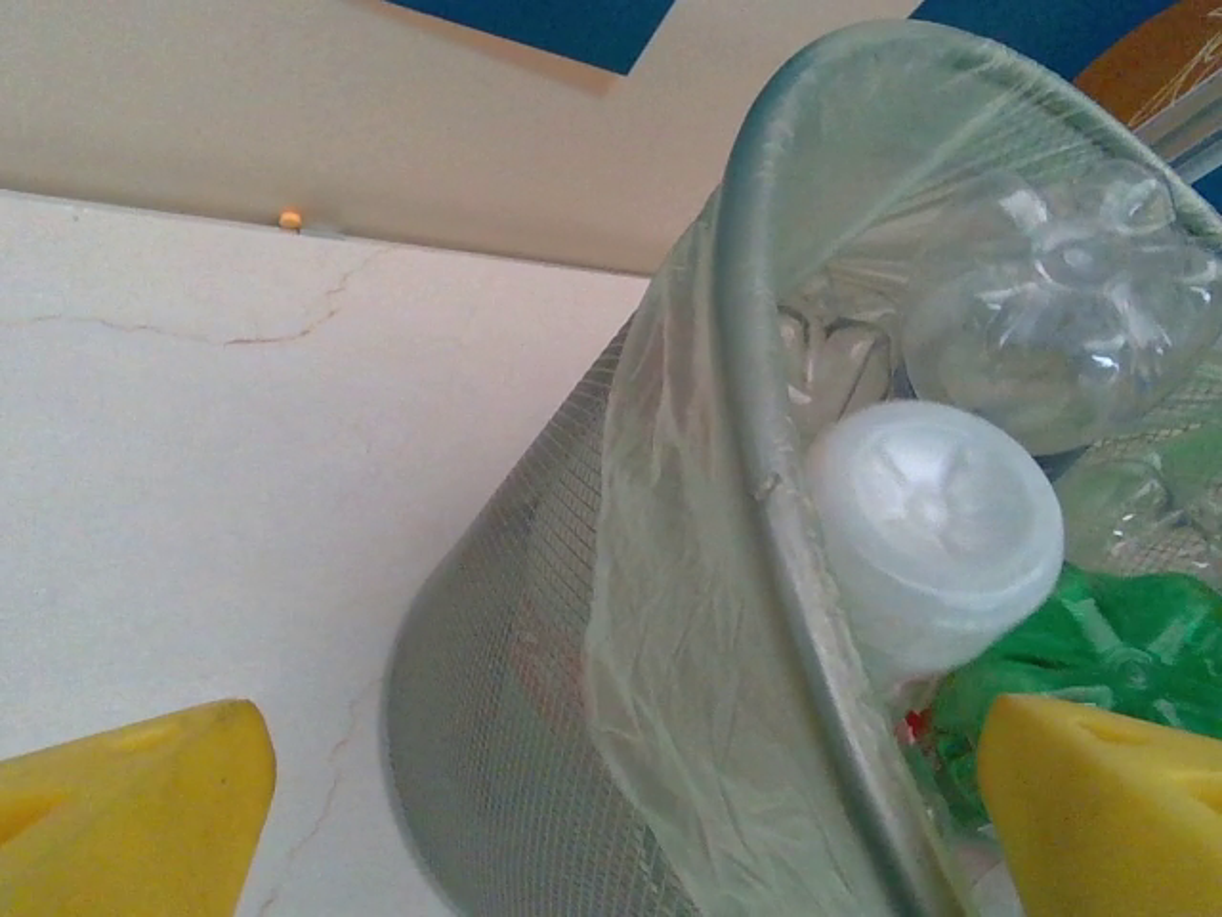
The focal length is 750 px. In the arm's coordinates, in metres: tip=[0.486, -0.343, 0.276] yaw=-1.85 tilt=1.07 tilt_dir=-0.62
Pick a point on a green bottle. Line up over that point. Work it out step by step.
Green bottle: pixel (1127, 644)
Where the gripper would land: (282, 840)
Gap right in the picture ≈ 0.130 m
Gap up in the picture ≈ 0.029 m
Picture right, in the arm's axes = (cos(yaw), sin(yaw)) = (cos(-1.85), sin(-1.85)) = (-0.276, -0.961)
Picture up, in the arm's axes = (-sin(yaw), cos(yaw)) = (0.961, -0.276)
Move = gap right * picture right + gap up * picture up = 0.130 * (-0.276, -0.961) + 0.029 * (0.961, -0.276) = (-0.008, -0.133) m
New position = tip + move = (0.486, -0.343) + (-0.008, -0.133) = (0.478, -0.476) m
Length of the move = sqrt((-0.008)^2 + (-0.133)^2) = 0.133 m
Lined up already (within 0.02 m)? 0.133 >= 0.02, so no
